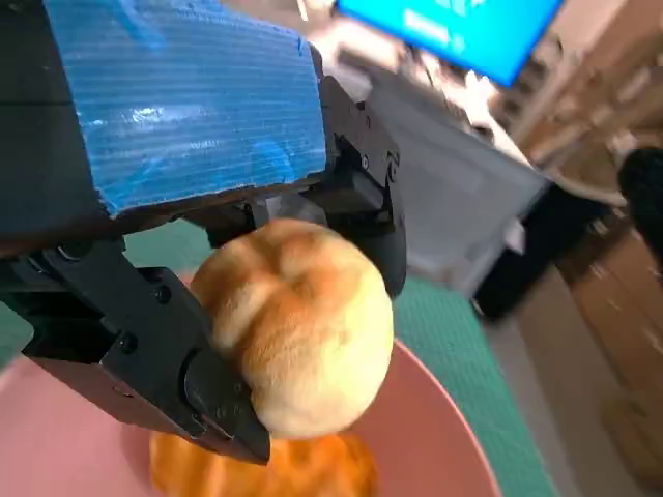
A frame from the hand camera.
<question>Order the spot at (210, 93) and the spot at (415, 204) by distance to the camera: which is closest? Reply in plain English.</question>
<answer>The spot at (210, 93) is closer to the camera.</answer>
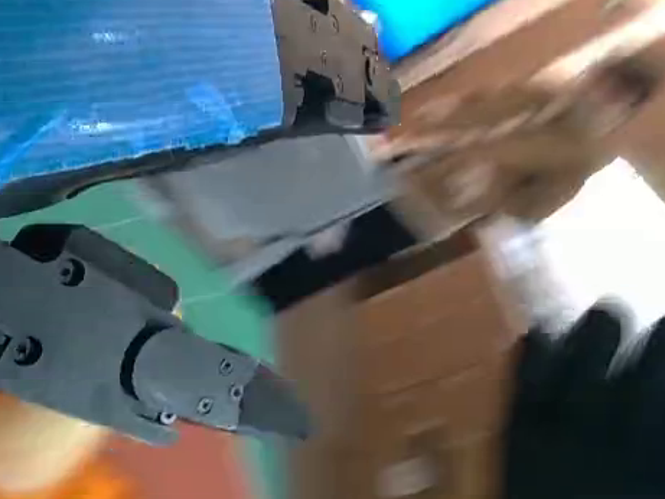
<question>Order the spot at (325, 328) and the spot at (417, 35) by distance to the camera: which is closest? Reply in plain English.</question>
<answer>The spot at (417, 35) is closer to the camera.</answer>
